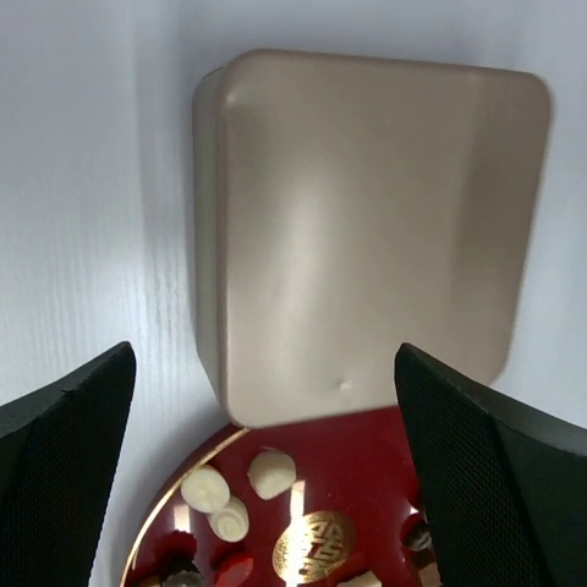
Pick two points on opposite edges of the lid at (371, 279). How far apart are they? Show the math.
True size ≈ 17.4 cm
Endpoints: (371, 59), (371, 407)
Size in pixels = 407 − 59 = 348 px
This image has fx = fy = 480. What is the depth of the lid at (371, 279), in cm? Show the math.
Depth = focal length × true size ÷ size in pixels = 480 × 17.4 ÷ 348 = 24.0 cm
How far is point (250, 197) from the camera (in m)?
0.208
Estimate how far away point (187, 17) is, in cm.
23.9
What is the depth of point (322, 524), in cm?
37.0
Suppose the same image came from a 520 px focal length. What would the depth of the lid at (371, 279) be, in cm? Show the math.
Depth = focal length × true size ÷ size in pixels = 520 × 17.4 ÷ 348 = 26.0 cm
